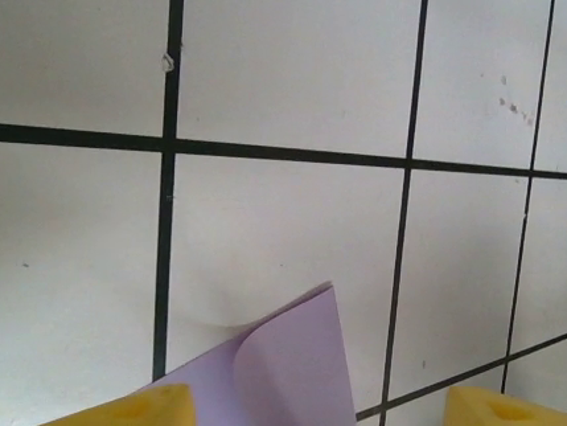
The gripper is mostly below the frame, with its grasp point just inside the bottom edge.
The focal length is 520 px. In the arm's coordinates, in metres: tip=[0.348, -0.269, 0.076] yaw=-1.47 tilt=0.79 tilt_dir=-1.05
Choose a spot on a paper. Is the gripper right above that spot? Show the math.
Paper: pixel (286, 414)
Where the gripper would land: (151, 316)
Gap right in the picture: about 0.047 m
Gap up in the picture: about -0.047 m
Picture right, in the arm's axes = (cos(yaw), sin(yaw)) = (cos(-1.47), sin(-1.47)) = (0.101, -0.995)
Picture up, in the arm's axes = (-sin(yaw), cos(yaw)) = (0.995, 0.101)
Move = gap right * picture right + gap up * picture up = 0.047 * (0.101, -0.995) + (-0.047) * (0.995, 0.101) = (-0.042, -0.052) m
New position = tip + move = (0.348, -0.269) + (-0.042, -0.052) = (0.306, -0.321) m
Distance to move = sqrt((-0.042)^2 + (-0.052)^2) = 0.067 m
Lined up (within 0.02 m)? 0.067 >= 0.02, so no
